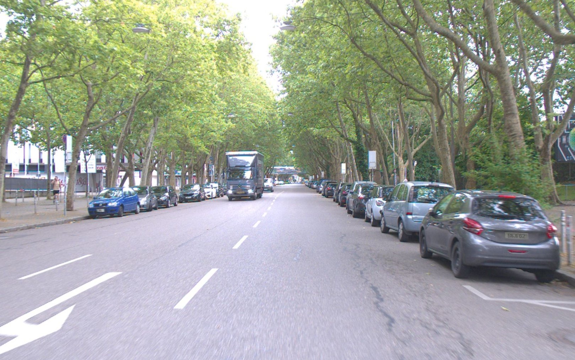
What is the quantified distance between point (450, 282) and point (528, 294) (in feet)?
4.00

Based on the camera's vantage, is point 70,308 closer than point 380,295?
Yes

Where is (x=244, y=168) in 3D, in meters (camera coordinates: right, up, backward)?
(-3.47, 0.88, -47.03)

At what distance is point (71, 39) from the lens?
72.9 feet

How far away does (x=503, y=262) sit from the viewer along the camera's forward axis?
9.26 meters

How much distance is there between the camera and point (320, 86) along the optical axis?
36.9 meters

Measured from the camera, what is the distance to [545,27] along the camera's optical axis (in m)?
10.9

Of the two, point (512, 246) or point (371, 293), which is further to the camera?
point (512, 246)

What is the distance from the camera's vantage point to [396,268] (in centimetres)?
1042

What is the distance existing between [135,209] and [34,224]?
746 centimetres

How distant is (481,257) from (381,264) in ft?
6.94

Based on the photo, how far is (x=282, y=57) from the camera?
144ft

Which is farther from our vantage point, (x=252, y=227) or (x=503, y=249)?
(x=252, y=227)

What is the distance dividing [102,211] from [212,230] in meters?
11.9

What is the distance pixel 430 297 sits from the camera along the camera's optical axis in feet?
25.5

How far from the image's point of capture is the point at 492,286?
8985 mm

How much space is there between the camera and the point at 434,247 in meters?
11.7

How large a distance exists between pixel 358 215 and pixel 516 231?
16.5m

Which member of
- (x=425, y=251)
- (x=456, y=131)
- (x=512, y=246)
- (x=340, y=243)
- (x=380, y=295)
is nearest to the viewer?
(x=380, y=295)

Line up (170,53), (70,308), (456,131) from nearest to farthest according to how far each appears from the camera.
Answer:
(70,308) < (170,53) < (456,131)

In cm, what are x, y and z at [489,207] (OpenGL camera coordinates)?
(336, -43, -948)

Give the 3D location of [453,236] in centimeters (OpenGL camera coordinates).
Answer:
(293, -94, -1009)

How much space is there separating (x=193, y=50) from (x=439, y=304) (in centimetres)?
2846
